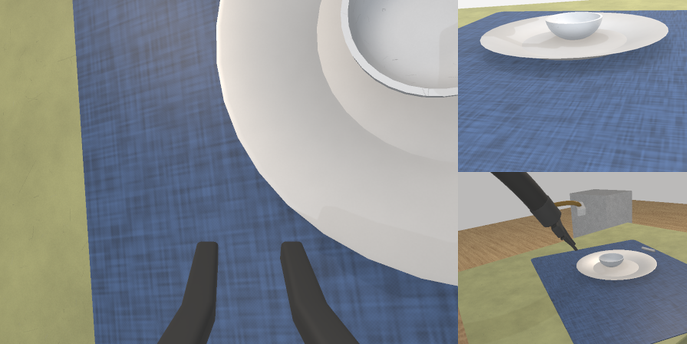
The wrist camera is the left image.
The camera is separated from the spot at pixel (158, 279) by 20.1 cm.
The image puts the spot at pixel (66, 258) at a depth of 22.9 cm.
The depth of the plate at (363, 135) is 16.2 cm.
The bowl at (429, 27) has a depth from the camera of 15.3 cm.
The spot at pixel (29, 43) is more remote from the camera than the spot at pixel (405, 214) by 11.5 cm.
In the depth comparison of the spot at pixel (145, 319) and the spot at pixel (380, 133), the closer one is the spot at pixel (380, 133).
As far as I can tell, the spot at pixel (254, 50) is 17.7 cm from the camera.
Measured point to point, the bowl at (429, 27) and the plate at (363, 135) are 5.7 cm apart.
